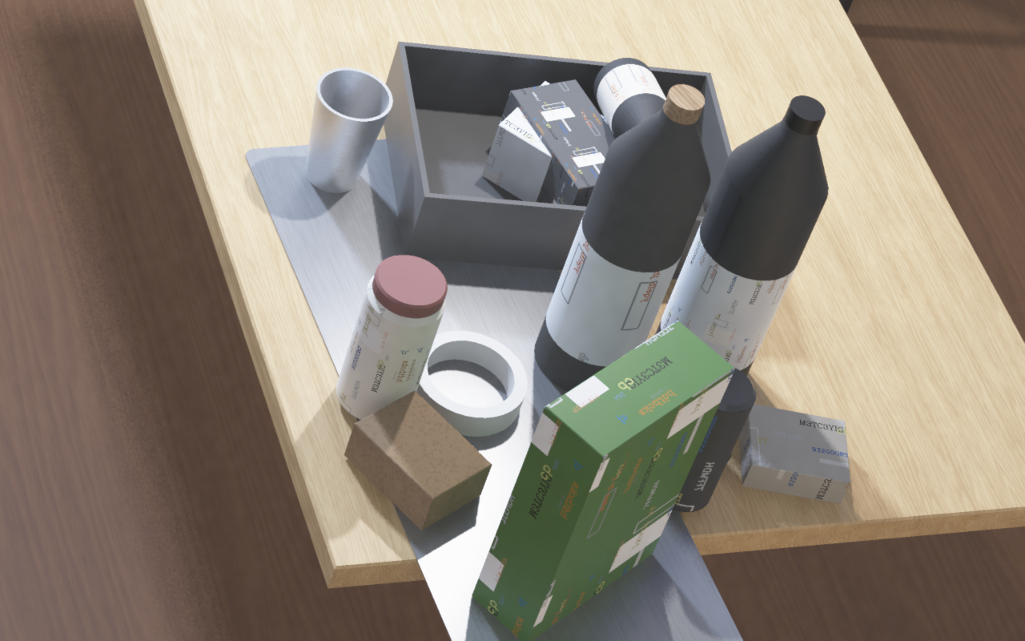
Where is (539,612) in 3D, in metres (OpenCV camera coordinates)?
(0.021, 0.227, 2.398)

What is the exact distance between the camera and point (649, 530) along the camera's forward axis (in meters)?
2.479

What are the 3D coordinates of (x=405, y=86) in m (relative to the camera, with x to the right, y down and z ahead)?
(-0.095, -0.209, 2.741)

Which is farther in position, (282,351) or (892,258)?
(892,258)

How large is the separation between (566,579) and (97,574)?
1.227 m

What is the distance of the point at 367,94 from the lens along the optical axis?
8.902 feet

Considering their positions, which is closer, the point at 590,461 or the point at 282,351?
the point at 590,461

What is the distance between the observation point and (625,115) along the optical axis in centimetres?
272.9

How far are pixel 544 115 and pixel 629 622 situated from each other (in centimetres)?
52.0

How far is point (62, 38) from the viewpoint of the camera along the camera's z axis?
13.515 ft

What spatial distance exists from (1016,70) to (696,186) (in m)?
2.225

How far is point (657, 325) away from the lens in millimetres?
2722

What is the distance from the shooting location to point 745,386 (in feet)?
8.195

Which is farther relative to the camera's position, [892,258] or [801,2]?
[801,2]

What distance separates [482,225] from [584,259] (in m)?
0.163

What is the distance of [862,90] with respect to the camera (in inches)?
119.21

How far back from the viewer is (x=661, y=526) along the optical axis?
98.25 inches
